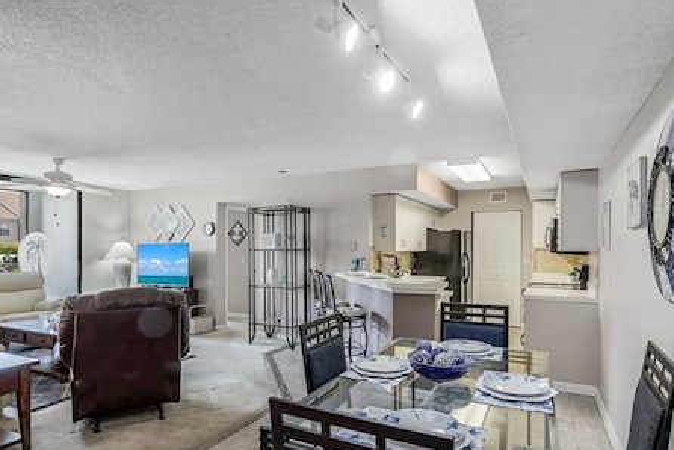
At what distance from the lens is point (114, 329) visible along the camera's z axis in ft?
9.88

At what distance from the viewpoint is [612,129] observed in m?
2.64

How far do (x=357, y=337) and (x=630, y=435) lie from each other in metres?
4.18

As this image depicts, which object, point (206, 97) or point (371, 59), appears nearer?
point (371, 59)

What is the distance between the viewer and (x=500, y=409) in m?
1.63

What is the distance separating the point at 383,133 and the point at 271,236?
9.58ft

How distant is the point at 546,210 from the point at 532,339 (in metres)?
3.25

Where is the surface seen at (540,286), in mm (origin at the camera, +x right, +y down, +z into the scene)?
(2461, 747, 4790)

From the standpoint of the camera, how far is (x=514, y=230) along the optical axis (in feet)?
24.1

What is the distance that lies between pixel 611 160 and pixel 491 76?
4.39 feet

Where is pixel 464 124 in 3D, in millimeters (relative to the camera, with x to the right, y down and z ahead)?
(1154, -887, 3708)

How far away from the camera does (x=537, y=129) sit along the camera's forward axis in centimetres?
268

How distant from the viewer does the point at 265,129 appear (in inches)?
156

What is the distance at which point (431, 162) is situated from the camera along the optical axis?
5388mm

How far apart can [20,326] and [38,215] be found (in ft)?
12.7

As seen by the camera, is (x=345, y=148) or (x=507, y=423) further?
(x=345, y=148)

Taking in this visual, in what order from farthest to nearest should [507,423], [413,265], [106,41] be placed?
[413,265] > [106,41] > [507,423]

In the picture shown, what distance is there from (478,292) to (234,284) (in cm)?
456

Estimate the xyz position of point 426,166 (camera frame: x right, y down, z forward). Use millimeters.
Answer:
(1272, -793, 5751)

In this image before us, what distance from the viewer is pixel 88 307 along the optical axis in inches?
116

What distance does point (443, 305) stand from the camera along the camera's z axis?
296cm

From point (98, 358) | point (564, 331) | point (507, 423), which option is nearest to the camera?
point (507, 423)

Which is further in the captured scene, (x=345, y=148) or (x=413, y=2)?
(x=345, y=148)
